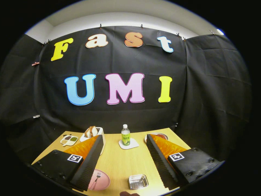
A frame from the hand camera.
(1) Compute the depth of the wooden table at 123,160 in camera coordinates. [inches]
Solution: Its depth is about 16.5 inches.
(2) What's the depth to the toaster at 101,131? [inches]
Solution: 22.0 inches, roughly.
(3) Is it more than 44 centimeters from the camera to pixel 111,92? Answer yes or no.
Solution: Yes.
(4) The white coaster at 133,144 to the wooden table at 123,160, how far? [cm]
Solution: About 18.5 centimeters, straight-line.
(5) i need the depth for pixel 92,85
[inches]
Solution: Looks like 29.0 inches.
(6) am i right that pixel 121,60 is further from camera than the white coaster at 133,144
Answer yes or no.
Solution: Yes.
